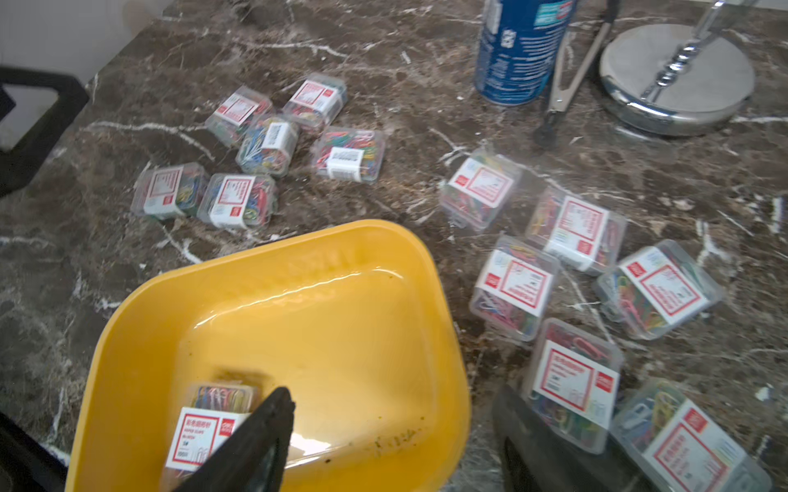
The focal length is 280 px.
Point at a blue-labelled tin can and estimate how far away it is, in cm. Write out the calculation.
Location: (523, 28)
Edge pixels: (479, 44), (556, 54)
Apparent size = sqrt((556 - 479)^2 + (54 - 44)^2) = 78 px
Actual size: about 7.6 cm
Distance = focal length * actual size / apparent size = 280 * 7.6 / 78 = 27.3 cm
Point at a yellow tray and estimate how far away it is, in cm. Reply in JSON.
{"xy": [318, 311], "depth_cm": 25.1}
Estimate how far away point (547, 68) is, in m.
0.292
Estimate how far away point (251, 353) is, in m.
0.242
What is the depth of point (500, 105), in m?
0.327
